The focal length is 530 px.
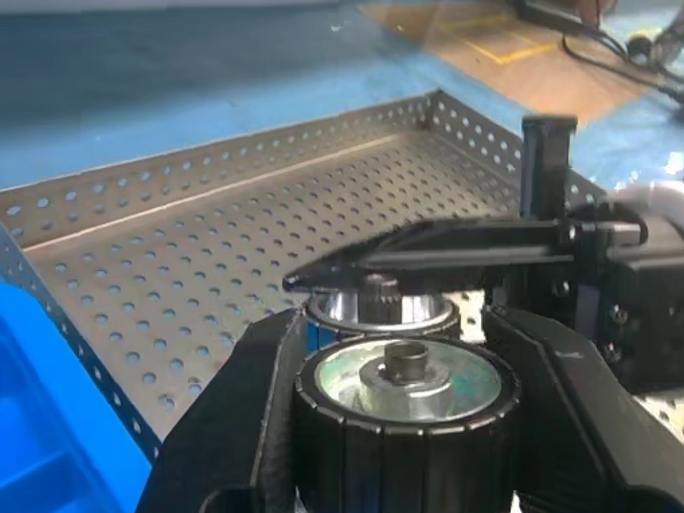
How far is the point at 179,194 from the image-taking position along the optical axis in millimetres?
332

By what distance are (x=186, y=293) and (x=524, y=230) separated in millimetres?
195

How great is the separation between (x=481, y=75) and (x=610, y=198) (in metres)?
0.55

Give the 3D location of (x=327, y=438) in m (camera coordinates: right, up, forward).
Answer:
(-0.002, -0.027, 0.077)

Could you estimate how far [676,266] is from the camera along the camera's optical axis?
122mm

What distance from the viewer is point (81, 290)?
0.26 metres

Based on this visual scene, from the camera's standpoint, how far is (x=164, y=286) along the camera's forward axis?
280 mm

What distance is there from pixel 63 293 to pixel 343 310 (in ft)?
0.62

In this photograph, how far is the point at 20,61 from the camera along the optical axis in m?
0.41

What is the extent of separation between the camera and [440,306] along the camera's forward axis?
0.13 meters

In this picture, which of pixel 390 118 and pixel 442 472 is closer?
pixel 442 472

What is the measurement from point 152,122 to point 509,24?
26.72 inches

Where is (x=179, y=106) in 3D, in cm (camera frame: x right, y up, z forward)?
(-12.7, 11.7, 41.7)

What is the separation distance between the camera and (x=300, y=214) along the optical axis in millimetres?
357

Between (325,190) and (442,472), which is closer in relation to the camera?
(442,472)

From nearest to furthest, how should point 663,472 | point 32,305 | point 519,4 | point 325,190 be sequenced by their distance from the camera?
point 663,472, point 32,305, point 325,190, point 519,4

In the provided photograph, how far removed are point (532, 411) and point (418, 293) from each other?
5.4 centimetres

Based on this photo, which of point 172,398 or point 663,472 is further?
point 172,398

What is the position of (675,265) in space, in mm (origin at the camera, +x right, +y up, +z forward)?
(78, -2, 122)

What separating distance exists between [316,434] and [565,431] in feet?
0.12

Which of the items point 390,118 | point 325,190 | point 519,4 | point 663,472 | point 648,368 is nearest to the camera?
point 663,472

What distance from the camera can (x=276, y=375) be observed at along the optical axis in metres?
0.08

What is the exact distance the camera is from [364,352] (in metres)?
0.10
